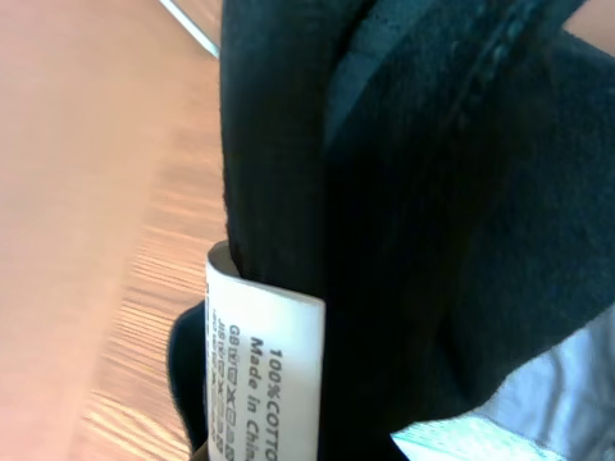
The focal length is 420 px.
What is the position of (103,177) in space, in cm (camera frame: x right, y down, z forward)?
(-17.7, -4.6, 35.9)

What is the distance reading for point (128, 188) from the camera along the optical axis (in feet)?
1.241

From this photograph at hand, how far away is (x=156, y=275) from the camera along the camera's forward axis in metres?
0.377

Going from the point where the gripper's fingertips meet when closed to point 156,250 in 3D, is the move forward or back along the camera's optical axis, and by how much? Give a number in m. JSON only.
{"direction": "forward", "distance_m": 0.288}

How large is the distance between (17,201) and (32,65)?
4.05 inches

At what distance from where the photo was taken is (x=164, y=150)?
0.404 metres

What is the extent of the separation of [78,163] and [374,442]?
1.168ft

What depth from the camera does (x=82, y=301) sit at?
0.348 metres

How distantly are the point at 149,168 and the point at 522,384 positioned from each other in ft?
1.147

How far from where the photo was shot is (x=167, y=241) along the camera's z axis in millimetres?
385

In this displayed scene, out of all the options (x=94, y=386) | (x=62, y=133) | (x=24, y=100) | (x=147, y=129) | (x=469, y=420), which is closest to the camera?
(x=469, y=420)

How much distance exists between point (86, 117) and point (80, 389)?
9.14 inches

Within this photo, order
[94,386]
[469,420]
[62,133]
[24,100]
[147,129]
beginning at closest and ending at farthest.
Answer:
1. [469,420]
2. [24,100]
3. [62,133]
4. [94,386]
5. [147,129]

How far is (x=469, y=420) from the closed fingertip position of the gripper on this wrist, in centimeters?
19.4

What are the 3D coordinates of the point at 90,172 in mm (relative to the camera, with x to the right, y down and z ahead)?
(-184, -49, 351)

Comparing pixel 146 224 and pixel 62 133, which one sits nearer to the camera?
pixel 62 133

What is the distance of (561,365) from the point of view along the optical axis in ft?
0.817

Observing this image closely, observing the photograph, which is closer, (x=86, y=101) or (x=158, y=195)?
(x=86, y=101)

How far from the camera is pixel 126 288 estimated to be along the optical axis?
1.235ft

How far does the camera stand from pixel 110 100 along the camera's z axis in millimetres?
362

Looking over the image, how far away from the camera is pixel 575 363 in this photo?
0.811 ft

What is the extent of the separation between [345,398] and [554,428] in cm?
23.1

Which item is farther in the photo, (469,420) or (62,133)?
(62,133)

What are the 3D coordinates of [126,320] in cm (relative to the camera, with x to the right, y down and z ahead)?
(-16.2, 8.1, 37.0)

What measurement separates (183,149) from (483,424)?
0.341m

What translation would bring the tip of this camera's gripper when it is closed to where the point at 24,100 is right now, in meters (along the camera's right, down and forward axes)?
(-0.209, -0.131, 0.212)

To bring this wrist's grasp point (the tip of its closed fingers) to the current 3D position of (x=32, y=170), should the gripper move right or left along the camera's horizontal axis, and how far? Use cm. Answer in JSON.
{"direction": "left", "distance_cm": 20.8}
